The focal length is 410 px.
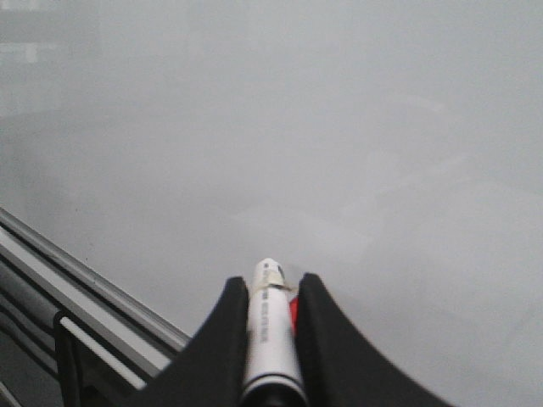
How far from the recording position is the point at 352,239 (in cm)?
22.7

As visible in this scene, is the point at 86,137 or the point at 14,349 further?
the point at 14,349

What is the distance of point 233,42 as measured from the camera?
238 mm

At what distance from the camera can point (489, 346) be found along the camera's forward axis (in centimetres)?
19.8

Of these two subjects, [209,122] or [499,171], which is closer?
[499,171]

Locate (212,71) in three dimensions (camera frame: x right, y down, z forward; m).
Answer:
(-0.038, -0.075, 0.253)

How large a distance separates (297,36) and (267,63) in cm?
2.3

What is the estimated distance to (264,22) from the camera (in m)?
0.222

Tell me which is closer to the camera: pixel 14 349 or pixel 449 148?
pixel 449 148

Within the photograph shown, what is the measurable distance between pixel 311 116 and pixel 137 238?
20.8cm

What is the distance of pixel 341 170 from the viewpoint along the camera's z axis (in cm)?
21.9

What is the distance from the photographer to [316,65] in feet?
0.691

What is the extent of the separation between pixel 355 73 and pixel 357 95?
10mm

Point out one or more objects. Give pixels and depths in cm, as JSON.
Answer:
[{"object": "marker barrel", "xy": [270, 340], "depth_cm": 9.5}]

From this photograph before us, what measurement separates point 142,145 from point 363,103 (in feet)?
0.597

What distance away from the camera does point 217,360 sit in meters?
0.074

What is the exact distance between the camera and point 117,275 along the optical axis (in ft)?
1.291

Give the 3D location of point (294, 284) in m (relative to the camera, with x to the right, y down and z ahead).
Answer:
(0.012, 0.057, 0.262)
